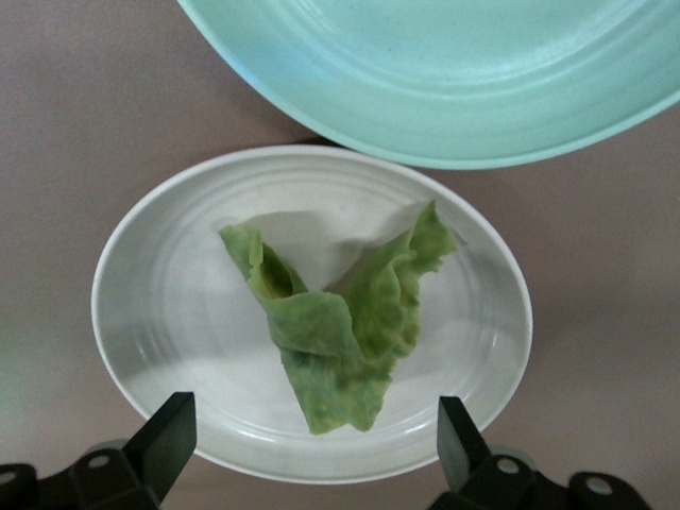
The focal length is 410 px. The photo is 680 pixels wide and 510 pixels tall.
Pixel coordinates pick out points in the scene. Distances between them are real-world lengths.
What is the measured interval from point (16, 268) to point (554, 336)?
270 mm

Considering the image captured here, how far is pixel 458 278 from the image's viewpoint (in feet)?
0.594

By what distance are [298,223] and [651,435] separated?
0.862 feet

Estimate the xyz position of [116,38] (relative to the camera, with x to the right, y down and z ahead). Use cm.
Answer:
(-7.8, -7.6, 14.0)

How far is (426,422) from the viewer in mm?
226

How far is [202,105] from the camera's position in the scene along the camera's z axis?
15.2 cm

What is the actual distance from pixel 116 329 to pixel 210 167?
98 mm

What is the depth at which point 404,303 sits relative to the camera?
158 millimetres

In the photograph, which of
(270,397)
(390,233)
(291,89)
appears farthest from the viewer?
(270,397)

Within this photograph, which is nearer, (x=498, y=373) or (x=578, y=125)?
(x=578, y=125)

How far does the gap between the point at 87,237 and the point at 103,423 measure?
14.9cm

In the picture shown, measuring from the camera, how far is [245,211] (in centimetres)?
16.8

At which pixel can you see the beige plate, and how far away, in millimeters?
(160, 288), 190 millimeters

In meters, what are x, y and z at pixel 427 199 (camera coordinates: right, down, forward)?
(0.032, -0.023, 0.156)

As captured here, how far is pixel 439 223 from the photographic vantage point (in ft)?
0.527

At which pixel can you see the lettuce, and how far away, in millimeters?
(340, 330), 146 millimeters

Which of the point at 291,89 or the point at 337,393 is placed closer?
the point at 291,89

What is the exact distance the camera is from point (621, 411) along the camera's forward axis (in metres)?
0.245

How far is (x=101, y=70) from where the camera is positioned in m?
0.146
